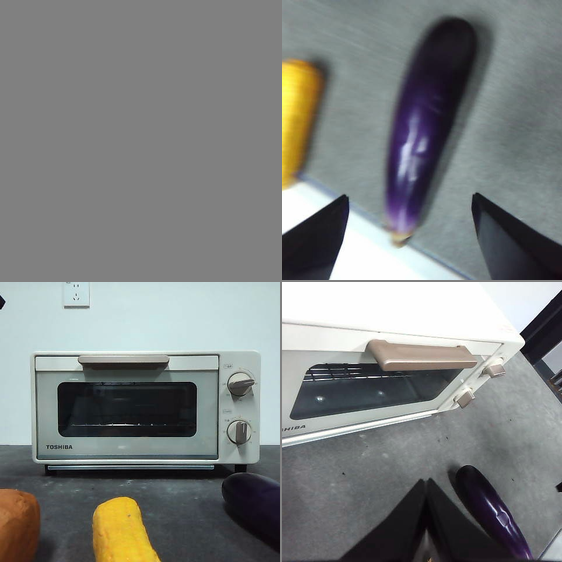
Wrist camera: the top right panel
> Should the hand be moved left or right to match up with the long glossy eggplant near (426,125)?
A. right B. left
A
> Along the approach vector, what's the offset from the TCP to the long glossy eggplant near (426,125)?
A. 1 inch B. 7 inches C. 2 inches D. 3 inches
D
